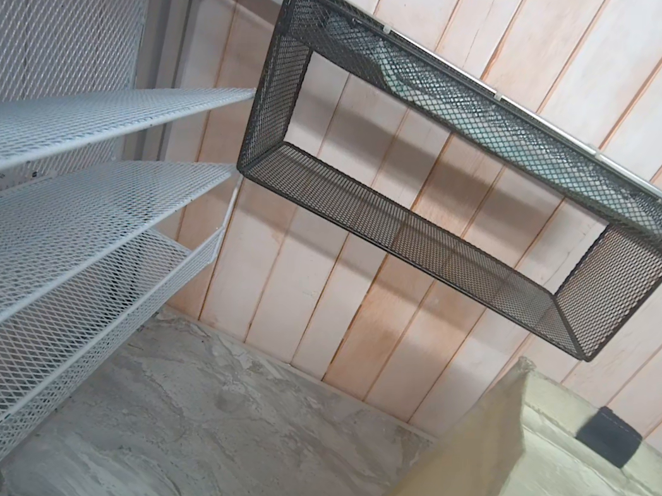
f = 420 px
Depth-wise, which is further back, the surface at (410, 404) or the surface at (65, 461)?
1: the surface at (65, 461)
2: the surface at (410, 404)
2

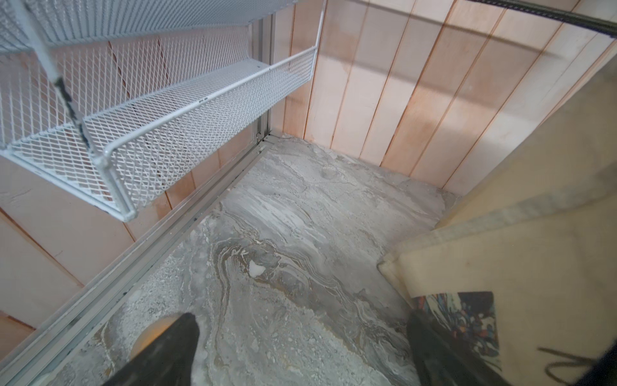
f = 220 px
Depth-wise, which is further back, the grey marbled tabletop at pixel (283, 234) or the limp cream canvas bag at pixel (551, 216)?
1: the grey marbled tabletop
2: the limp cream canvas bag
1

